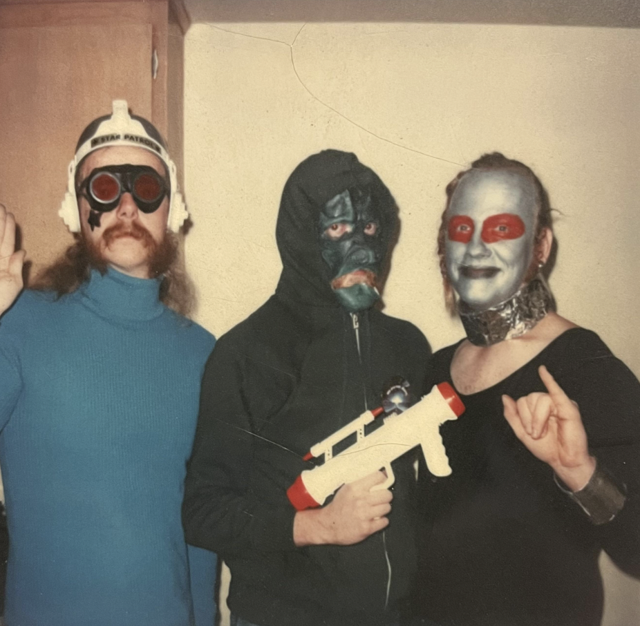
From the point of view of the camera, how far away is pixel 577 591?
4.19 ft

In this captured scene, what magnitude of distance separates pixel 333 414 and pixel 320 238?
356 mm

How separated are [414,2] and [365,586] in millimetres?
1212

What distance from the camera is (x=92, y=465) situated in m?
1.28

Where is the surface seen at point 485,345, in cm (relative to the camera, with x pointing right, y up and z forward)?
(33, -7, 130)

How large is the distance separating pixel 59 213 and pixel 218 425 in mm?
545

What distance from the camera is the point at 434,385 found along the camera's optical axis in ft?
4.36

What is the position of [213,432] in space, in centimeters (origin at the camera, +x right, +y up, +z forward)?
(-21, -24, 130)

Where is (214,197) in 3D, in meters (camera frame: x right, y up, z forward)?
(-0.23, 0.25, 1.43)

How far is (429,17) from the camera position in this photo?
1433 millimetres

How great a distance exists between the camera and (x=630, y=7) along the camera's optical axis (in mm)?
1419

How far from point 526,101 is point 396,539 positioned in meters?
0.98

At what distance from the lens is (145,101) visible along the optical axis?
1363 mm

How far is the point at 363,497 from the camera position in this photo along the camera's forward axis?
1.27m

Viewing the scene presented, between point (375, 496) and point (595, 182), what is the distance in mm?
836

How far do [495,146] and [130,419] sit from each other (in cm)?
96

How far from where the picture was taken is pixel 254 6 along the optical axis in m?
1.41

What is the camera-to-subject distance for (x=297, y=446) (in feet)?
4.27
